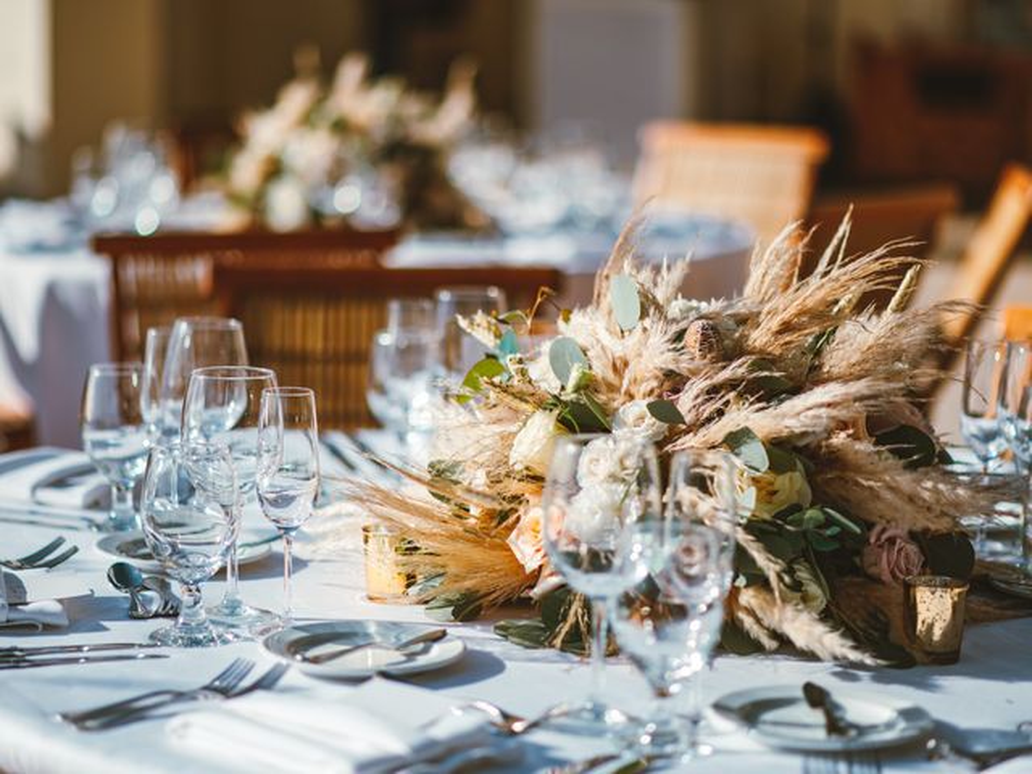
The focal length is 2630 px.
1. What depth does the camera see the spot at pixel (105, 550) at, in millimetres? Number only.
2316
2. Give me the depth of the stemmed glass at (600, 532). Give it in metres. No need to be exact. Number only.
1.86
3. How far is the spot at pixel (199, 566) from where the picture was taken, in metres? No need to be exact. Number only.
2.04
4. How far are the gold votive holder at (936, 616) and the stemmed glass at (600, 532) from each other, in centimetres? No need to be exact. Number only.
31
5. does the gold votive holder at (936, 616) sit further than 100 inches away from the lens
No
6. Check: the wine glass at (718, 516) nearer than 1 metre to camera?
No
